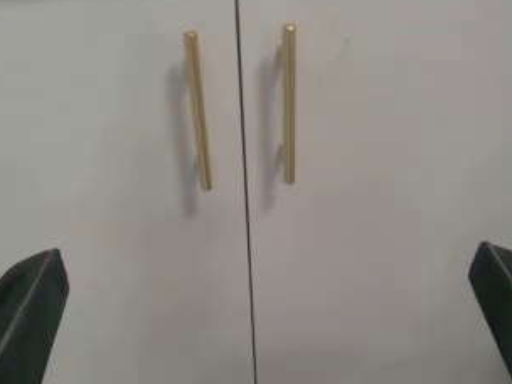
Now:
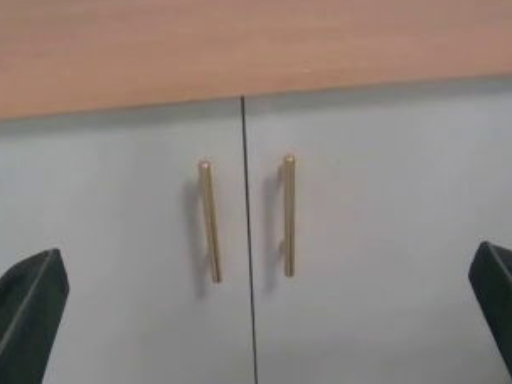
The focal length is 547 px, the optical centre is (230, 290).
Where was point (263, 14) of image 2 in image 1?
out of view
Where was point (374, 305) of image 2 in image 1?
[384, 228]
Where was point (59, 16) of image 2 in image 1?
out of view
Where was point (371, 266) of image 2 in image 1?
[381, 179]
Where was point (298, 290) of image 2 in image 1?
[298, 203]
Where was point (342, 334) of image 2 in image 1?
[349, 264]
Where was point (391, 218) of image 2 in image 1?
[405, 116]
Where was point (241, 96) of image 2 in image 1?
out of view
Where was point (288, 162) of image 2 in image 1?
[288, 34]
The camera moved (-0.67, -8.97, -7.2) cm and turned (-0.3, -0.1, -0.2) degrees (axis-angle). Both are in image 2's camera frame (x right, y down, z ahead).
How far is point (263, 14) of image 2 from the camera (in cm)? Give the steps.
In image 1: out of view, so can't triangulate
Depth by eye ≈ 57.2 cm
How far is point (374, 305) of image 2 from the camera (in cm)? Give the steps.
In image 1: (384, 228)
Lens distortion: small
Corrected for the turn = (384, 228) rotated by (0.3, 0.1, 0.2) degrees = (385, 226)
Parallax in y = 226 - 305 = -79 px
Pixels from centre = 226 - 290 = -64 px
Depth = (focal length * move down - pixels from centre * move ahead) / parallax = (547 * (-8.97) - (-64) * (-7.2)) / (-79) = (-4906.59 - 460.8) / (-79) = -5367.39 / (-79) = 67.9 cm
